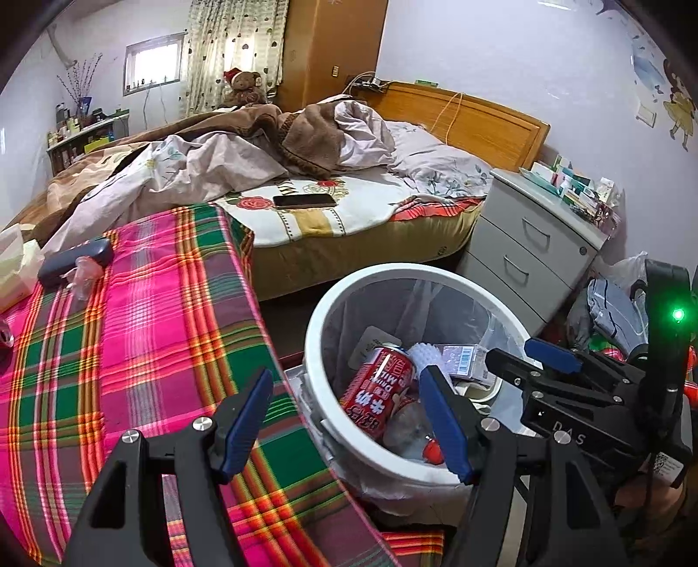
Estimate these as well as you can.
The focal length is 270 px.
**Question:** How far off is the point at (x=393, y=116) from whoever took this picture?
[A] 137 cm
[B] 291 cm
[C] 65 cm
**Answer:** A

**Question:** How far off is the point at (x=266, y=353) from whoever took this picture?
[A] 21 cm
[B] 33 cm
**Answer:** A

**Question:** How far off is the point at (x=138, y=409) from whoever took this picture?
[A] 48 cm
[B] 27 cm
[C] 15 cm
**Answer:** C

